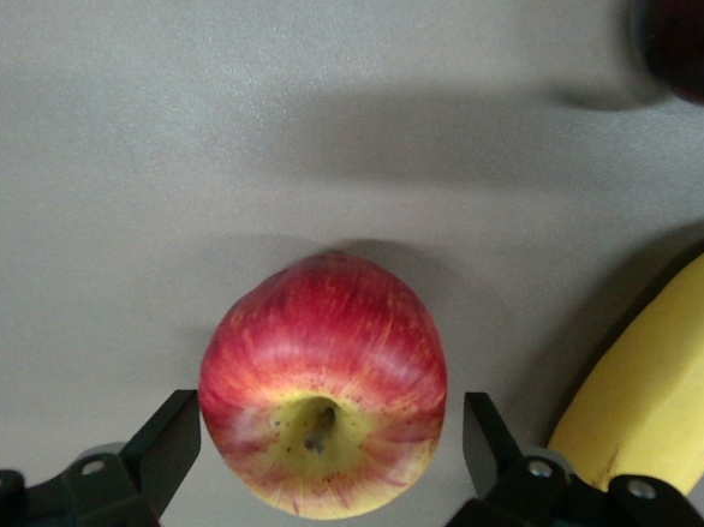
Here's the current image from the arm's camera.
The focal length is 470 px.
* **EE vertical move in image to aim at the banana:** Up
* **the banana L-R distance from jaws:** Right by 10 cm
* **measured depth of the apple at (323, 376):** 11 cm
